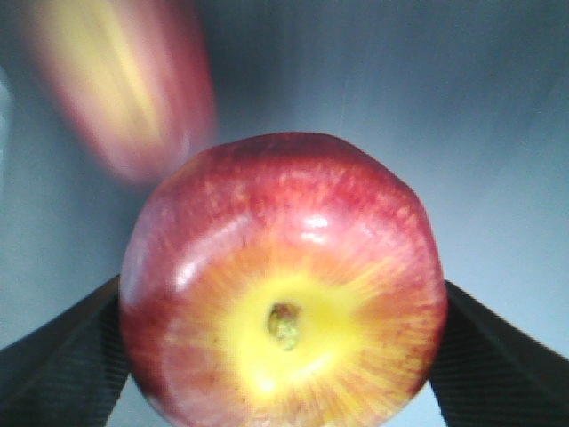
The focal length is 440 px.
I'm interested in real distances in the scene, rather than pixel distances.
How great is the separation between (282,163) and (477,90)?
0.285 metres

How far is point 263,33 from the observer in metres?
0.313

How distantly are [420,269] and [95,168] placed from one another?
0.259 metres

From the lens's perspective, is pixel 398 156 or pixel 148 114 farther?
pixel 398 156

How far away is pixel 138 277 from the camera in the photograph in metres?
0.096

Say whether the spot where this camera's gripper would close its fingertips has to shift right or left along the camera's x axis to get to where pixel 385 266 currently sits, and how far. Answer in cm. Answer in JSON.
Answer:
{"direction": "right", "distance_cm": 2.1}

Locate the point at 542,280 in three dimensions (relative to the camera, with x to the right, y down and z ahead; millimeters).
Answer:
(191, 61, 334)

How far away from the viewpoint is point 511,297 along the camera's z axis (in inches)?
13.03

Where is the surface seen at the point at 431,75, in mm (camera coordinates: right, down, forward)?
(106, -91, 326)

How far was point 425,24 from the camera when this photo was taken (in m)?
0.325

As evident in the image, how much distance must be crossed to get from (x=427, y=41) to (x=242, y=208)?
28.7 cm

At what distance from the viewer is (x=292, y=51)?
31.5 centimetres

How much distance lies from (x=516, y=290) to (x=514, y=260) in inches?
0.89

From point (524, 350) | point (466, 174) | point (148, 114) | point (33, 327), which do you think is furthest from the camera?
point (466, 174)

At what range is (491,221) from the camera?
0.330m

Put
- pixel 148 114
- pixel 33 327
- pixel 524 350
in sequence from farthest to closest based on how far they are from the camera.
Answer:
pixel 33 327 → pixel 148 114 → pixel 524 350

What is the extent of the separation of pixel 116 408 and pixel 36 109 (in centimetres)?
25.4

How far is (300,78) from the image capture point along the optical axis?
316 mm

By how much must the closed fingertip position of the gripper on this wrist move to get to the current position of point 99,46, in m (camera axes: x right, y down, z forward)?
(-0.079, -0.094, 0.065)

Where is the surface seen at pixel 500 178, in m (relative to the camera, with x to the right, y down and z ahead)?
(0.159, -0.016, 0.331)

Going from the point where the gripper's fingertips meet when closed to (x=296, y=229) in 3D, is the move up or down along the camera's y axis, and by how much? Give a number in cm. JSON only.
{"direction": "up", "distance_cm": 2.4}

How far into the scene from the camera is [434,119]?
327 mm

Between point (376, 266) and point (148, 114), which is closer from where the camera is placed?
point (376, 266)

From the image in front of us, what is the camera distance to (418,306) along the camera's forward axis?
0.097 m

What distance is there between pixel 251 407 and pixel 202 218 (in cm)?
4.2

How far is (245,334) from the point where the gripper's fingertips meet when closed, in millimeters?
29

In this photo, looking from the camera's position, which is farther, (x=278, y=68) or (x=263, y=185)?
(x=278, y=68)
